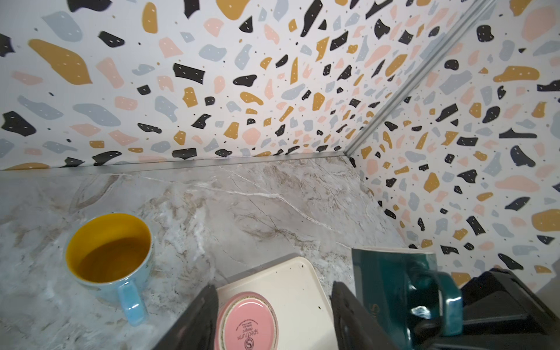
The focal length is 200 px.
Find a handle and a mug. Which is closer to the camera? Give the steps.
Handle: pixel (133, 305), depth ~ 22.8 cm
Mug: pixel (109, 249), depth ~ 31.0 cm
Compare the depths: 22.8 < 31.0
Closer to the camera: handle
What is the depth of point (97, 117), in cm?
33.8
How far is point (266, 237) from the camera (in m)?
0.463
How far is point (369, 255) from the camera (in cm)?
21.2
